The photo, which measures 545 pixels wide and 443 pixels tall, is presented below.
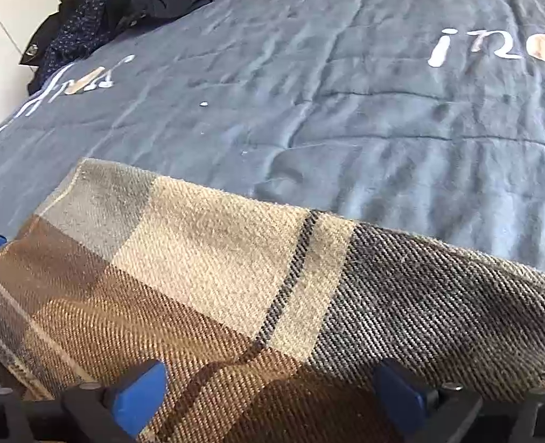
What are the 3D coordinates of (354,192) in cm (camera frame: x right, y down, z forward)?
(4.4, -1.6, 21.4)

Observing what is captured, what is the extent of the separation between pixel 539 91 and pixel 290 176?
19.0cm

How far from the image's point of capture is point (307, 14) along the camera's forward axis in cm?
40.5

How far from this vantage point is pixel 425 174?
0.21m

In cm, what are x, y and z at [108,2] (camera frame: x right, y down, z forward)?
(-29.3, -40.9, 61.1)

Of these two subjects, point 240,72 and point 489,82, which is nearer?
point 489,82

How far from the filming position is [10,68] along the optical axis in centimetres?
159.1

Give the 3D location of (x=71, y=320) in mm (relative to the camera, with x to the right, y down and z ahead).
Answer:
(-103, 48, 182)

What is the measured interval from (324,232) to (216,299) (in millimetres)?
52

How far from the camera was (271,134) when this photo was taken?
0.906 ft

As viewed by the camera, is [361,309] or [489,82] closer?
[361,309]

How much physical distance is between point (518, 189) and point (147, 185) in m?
0.20

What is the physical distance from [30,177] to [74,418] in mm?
382

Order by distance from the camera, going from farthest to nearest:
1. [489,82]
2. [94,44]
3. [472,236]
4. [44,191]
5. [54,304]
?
[94,44]
[44,191]
[489,82]
[54,304]
[472,236]

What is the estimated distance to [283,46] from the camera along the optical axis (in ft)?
1.19

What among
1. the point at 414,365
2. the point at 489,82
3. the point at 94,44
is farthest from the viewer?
the point at 94,44

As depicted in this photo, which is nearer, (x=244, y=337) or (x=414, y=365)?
(x=414, y=365)

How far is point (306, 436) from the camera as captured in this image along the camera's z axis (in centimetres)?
11.8

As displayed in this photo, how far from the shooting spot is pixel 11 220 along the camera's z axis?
323 mm

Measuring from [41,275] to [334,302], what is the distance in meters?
0.18

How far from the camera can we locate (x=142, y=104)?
14.75 inches

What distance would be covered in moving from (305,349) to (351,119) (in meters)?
0.17

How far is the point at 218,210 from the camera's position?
0.612 feet
